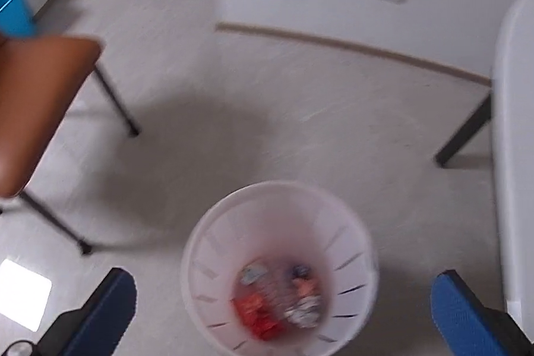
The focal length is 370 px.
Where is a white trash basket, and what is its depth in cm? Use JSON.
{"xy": [290, 220], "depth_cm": 60.0}
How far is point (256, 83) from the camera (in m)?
1.30
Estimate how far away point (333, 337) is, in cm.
47.1
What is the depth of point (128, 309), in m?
0.10
